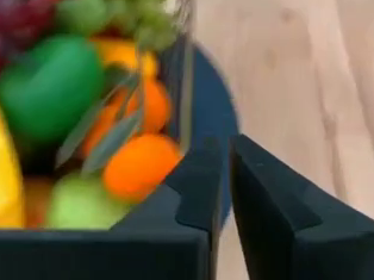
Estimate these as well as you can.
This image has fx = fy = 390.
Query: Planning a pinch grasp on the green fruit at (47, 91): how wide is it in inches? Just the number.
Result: 2.7
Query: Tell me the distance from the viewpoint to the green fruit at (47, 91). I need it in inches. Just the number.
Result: 9.3
